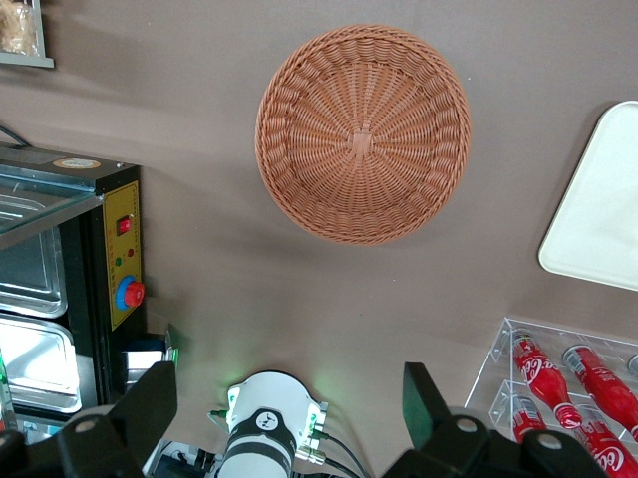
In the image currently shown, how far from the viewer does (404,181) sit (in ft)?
1.92

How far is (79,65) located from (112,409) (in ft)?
2.09

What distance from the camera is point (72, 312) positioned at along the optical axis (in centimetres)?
59.0

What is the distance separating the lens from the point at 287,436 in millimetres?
642

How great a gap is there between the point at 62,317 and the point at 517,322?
76.2 centimetres

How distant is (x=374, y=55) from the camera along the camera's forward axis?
1.689 feet

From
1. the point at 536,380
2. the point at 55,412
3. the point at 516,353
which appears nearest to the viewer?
the point at 536,380

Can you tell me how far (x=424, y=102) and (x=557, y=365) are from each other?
0.53 metres

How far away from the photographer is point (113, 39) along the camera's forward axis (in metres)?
0.56

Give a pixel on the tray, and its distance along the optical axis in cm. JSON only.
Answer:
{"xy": [598, 220], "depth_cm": 59.5}

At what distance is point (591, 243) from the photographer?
60.9cm

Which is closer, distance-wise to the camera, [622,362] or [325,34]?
[325,34]

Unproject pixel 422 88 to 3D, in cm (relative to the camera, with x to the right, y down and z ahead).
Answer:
(13.9, -21.6, 53.2)

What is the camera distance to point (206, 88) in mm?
572

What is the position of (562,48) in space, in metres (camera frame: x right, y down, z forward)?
(0.323, -0.263, 0.515)

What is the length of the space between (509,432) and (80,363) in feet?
2.32

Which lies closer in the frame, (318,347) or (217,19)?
(217,19)

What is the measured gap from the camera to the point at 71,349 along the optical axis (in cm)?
63.4
